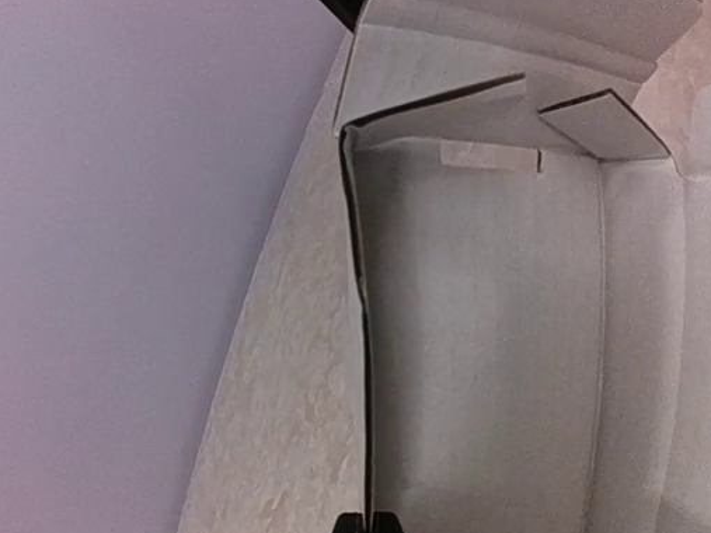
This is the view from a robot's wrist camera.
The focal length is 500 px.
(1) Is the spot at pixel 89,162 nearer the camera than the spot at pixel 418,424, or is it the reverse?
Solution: The spot at pixel 418,424
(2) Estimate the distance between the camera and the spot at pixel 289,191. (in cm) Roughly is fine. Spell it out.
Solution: Fifty-eight centimetres
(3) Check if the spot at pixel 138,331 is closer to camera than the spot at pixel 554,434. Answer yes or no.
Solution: No
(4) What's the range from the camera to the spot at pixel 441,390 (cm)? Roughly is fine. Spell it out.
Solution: Eleven centimetres
